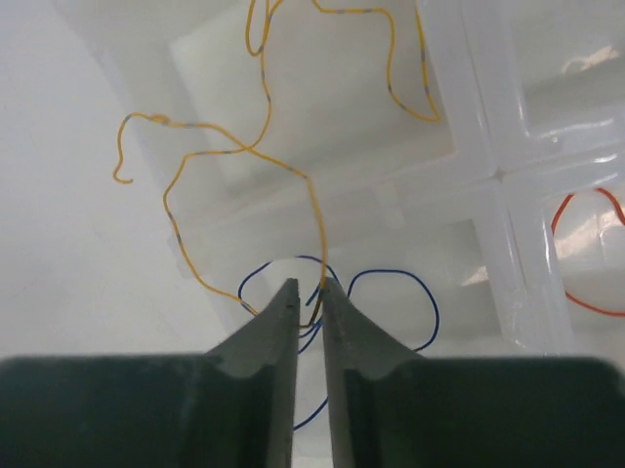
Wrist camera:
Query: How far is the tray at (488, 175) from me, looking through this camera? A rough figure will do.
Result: 16cm
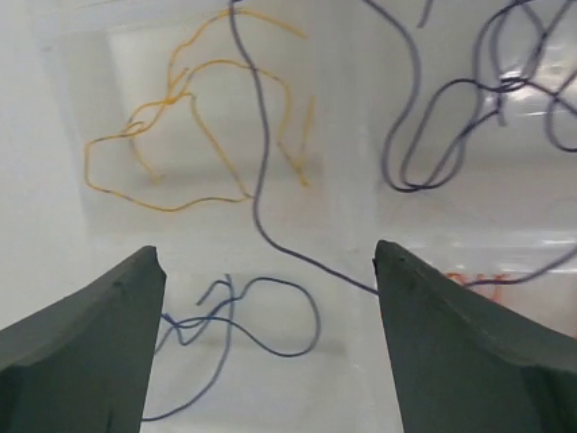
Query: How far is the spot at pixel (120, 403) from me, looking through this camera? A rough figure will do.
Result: 11cm
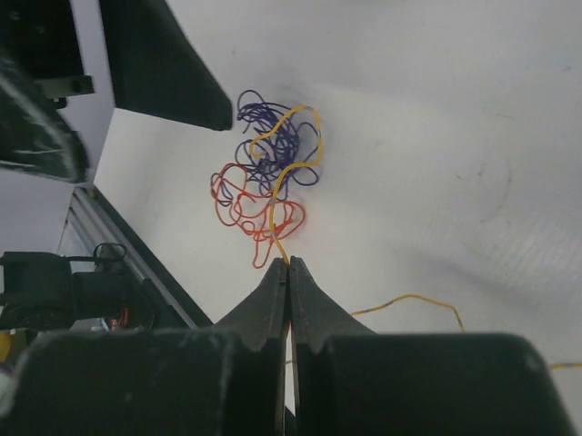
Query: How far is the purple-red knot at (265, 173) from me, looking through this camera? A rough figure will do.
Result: 34cm
